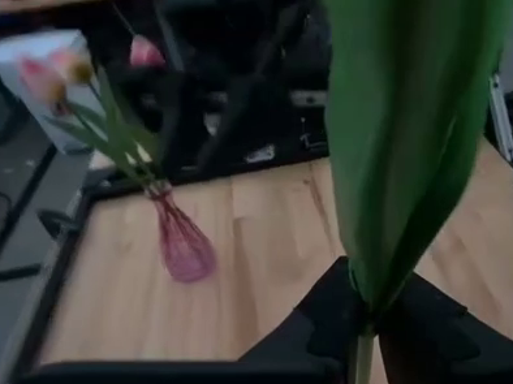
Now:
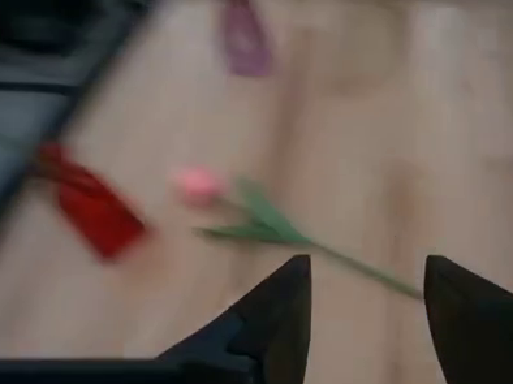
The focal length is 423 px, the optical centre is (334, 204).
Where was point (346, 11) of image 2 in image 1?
[268, 194]
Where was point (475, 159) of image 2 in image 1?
hidden
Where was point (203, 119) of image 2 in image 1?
[166, 339]
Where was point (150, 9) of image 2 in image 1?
[83, 232]
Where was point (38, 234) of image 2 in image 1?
out of view
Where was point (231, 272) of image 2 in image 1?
out of view
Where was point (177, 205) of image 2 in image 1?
out of view
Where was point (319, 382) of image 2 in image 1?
out of view
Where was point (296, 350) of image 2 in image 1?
on the gripper
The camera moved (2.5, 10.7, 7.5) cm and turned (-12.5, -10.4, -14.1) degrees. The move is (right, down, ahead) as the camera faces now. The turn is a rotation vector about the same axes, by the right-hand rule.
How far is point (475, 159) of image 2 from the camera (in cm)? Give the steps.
Match in image 1: hidden, so can't triangulate
Depth by eye ≈ 44.1 cm
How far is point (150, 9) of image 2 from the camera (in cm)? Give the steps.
Match in image 1: (83, 232)
Lens distortion: small
Without the rotation = (83, 232) rotated by (12.5, 10.4, 14.1) degrees = (184, 92)
Disparity in y = 92 - 9 = 83 px
Pixels from centre = 92 - 204 = -112 px
Depth = (focal length * move down - pixels from centre * move ahead) / disparity = (423 * 10.7 - (-112) * 7.5) / 83 = (4526.1 - (-840)) / 83 = 5366.1 / 83 = 64.7 cm
